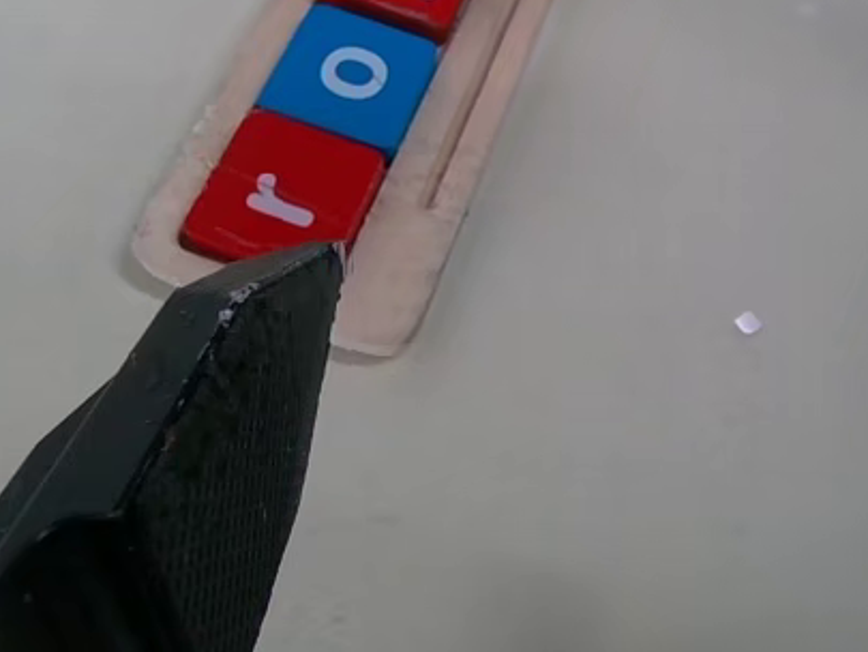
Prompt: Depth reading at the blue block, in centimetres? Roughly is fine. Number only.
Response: 19

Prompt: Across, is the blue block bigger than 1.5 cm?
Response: yes

